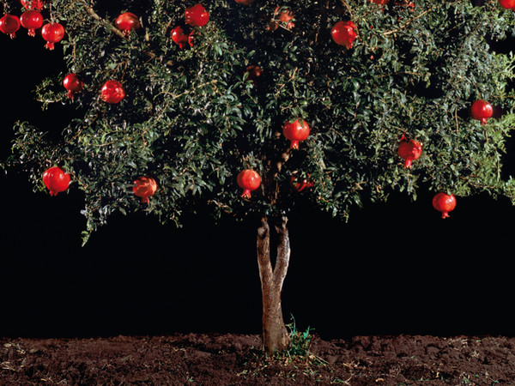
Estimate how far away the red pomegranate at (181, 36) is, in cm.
428.9
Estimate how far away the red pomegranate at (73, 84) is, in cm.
450.8
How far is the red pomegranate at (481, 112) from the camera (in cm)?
444.9
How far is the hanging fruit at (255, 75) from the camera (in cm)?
428.5
